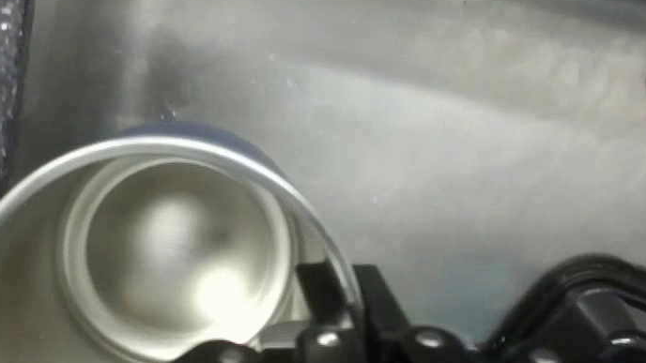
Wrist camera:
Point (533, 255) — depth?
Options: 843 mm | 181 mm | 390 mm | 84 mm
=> 390 mm
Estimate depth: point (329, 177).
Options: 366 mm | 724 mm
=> 366 mm
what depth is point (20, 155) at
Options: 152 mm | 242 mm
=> 242 mm
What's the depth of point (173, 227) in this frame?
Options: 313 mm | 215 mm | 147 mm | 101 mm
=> 215 mm
